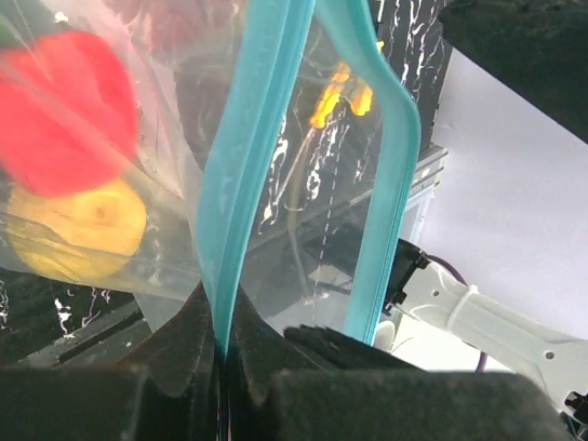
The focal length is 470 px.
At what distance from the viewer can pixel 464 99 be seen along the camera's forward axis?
0.77 m

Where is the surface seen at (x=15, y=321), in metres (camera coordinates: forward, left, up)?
(0.338, 0.218, -0.079)

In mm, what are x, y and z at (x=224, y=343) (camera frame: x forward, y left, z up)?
(92, 14, -25)

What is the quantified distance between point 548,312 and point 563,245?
0.429 feet

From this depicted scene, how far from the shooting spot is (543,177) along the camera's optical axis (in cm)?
73.8

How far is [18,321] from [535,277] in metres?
0.77

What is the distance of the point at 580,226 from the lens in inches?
28.84

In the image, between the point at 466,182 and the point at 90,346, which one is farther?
the point at 466,182

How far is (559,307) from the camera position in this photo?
80.6cm

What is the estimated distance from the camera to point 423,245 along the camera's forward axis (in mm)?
940

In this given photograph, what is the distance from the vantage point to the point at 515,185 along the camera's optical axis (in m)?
0.77

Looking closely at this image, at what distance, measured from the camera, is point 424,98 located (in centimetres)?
68.8

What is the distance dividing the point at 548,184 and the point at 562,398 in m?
0.41

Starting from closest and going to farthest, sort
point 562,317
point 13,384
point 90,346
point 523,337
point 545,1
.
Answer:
point 13,384
point 545,1
point 90,346
point 523,337
point 562,317

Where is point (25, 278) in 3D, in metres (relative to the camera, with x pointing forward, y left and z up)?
(0.328, 0.203, -0.044)

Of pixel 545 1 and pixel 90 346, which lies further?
pixel 90 346

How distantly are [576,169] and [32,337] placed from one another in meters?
0.71

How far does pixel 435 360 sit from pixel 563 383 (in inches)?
19.90

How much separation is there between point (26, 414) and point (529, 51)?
0.13 metres

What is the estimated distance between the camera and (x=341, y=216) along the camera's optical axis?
0.64 metres

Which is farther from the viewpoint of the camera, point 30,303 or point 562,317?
point 562,317

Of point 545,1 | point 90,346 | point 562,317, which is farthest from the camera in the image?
point 562,317

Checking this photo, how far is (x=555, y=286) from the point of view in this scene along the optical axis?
0.80m
